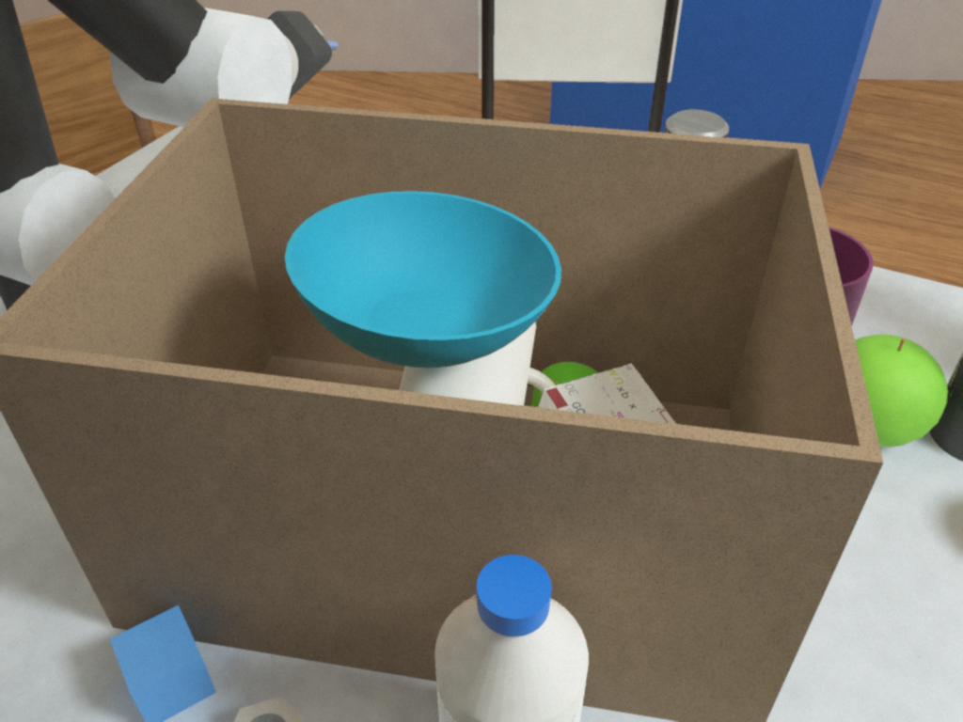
- Q: distance between the block at (163, 666) and the spot at (562, 717) (centimetres)? Return JSON.
- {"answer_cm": 22.5}
- distance camera the bowl at (422, 275)
Measure in centimetres. Return JSON.
- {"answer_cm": 53.3}
- what is the distance from camera to the spot at (919, 378) minus the distance to the bottle at (511, 651)
Measure in centimetres. Return JSON.
- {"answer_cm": 23.3}
- The spot at (562, 717) further away than the spot at (614, 696)? Return JSON.
- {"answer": false}
- I want to know how far the block at (163, 666) is from the camera. Measure in centimetres. Return JSON.
- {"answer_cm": 45.9}
